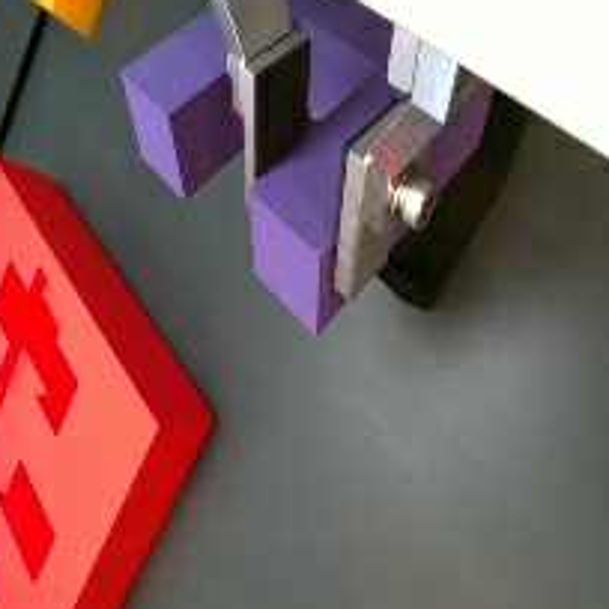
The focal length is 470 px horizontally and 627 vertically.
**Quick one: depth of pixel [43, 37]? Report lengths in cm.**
About 41.5 centimetres

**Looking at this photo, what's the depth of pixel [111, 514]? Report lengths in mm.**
About 260 millimetres

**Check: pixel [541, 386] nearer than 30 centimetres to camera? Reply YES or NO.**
YES

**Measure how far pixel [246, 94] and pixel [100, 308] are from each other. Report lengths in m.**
About 0.197 metres

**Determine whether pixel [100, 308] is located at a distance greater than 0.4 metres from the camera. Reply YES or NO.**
NO

